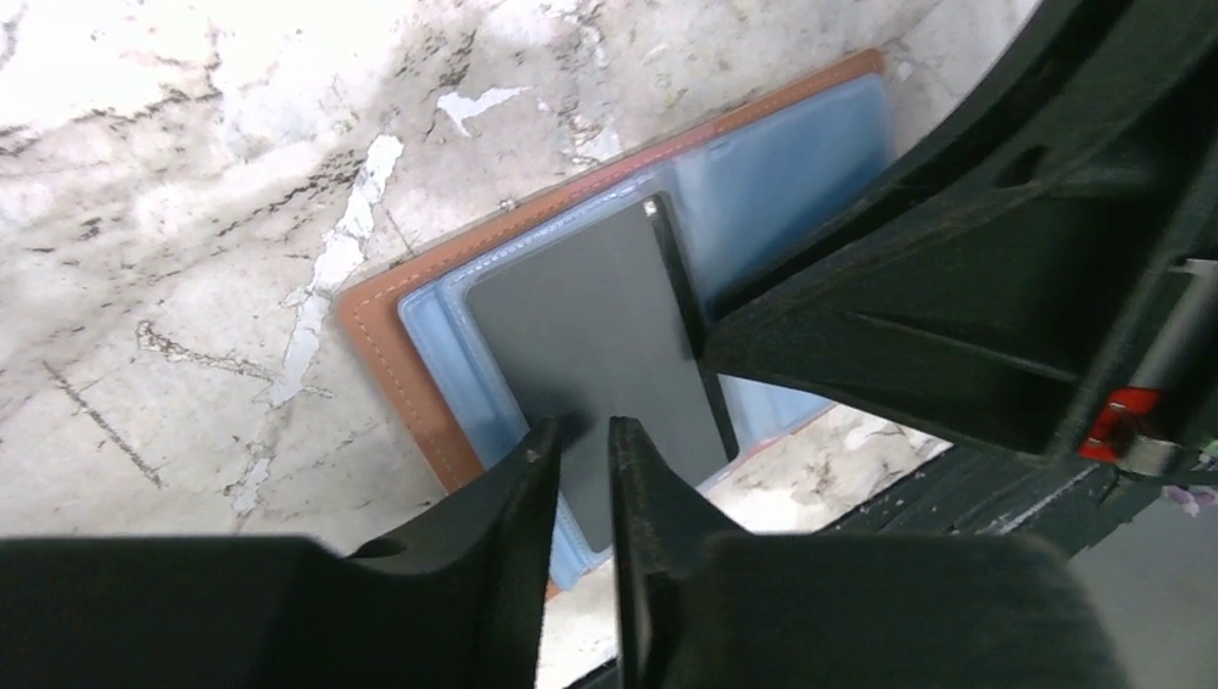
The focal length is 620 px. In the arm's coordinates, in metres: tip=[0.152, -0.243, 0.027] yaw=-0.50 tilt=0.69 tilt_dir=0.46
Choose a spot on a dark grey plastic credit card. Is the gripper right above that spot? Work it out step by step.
Dark grey plastic credit card: pixel (585, 309)
Spot straight below the gripper: (565, 410)
Error right in the picture: about 0.005 m
Error up in the picture: about 0.026 m
Picture right, in the arm's axes = (cos(yaw), sin(yaw)) = (cos(-0.50), sin(-0.50)) = (0.878, -0.479)
Picture up, in the arm's axes = (-sin(yaw), cos(yaw)) = (0.479, 0.878)
Move = error right * picture right + error up * picture up = 0.005 * (0.878, -0.479) + 0.026 * (0.479, 0.878) = (0.017, 0.020) m
New position = tip + move = (0.152, -0.243) + (0.017, 0.020) = (0.169, -0.223) m
Distance to move = sqrt(0.017^2 + 0.020^2) = 0.026 m
Lined up (within 0.02 m)? 0.026 >= 0.02, so no
